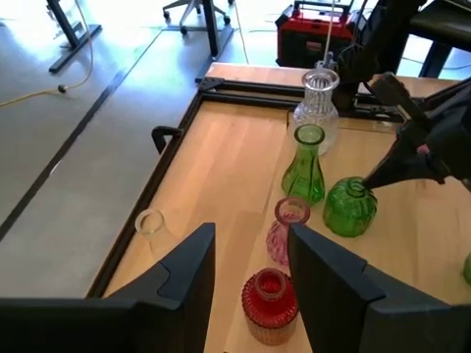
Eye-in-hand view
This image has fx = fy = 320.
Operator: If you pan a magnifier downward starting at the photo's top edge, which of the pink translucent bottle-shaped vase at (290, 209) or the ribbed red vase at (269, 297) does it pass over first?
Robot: The pink translucent bottle-shaped vase
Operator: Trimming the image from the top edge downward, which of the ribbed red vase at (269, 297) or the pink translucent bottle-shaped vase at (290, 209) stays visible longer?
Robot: The ribbed red vase
